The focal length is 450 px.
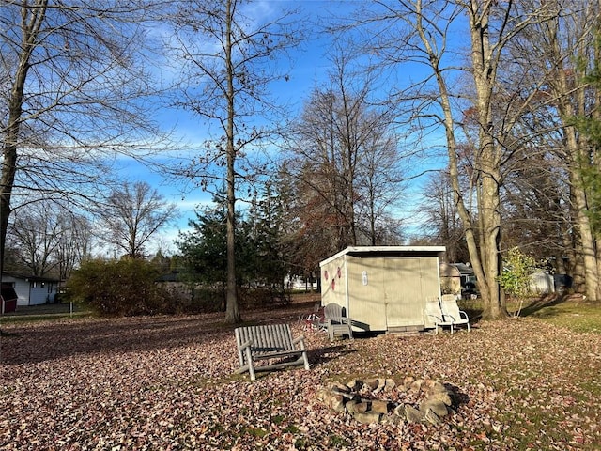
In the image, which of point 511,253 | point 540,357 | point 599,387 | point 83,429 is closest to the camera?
point 83,429

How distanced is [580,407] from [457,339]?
15.7ft

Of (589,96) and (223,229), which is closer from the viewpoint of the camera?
(589,96)

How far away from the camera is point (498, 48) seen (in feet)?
44.4

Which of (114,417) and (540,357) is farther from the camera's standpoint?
(540,357)

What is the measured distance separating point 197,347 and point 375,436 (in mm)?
6481

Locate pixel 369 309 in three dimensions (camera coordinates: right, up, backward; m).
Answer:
(1.75, -2.13, -11.32)

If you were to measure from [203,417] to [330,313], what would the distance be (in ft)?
22.4

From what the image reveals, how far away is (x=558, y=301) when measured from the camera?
69.1 ft

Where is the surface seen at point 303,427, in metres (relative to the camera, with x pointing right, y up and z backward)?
(0.03, -2.06, -4.55)

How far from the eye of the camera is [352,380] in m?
6.36

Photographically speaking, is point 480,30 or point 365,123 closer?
point 480,30

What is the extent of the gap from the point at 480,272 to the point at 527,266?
1.32 meters

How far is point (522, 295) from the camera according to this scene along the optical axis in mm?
13383

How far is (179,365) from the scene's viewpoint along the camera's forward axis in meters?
7.83

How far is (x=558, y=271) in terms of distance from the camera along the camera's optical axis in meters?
30.6

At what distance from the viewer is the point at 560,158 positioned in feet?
55.1

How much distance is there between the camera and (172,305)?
71.5 ft

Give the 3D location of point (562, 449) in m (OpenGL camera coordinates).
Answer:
(2.36, -2.02, -4.04)

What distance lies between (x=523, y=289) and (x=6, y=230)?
46.2 feet

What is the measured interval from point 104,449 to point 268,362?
155 inches

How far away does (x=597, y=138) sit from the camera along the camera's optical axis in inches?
253

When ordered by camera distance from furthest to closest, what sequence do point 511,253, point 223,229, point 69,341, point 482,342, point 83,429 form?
point 223,229
point 511,253
point 69,341
point 482,342
point 83,429
